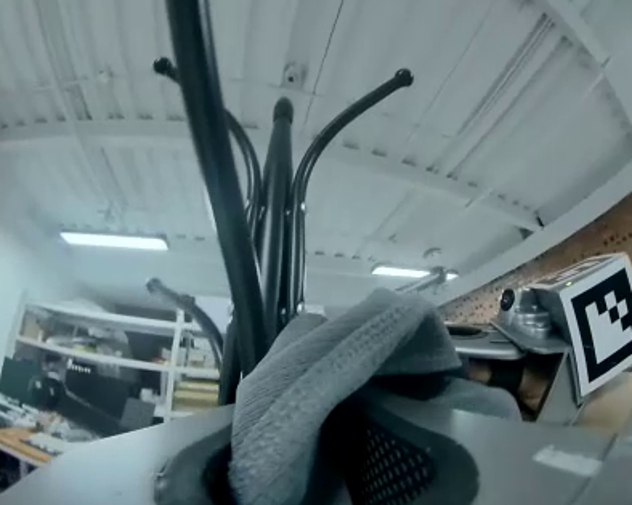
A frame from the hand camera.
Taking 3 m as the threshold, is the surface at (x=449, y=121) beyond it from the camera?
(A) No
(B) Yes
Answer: (A)
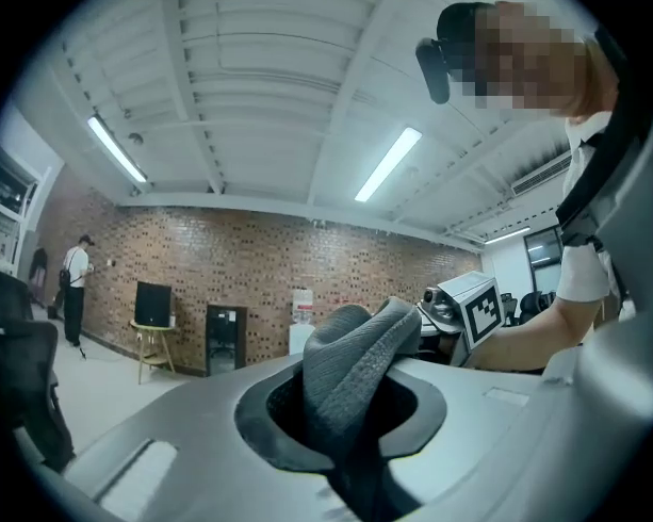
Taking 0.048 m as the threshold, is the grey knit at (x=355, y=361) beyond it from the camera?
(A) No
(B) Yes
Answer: (B)
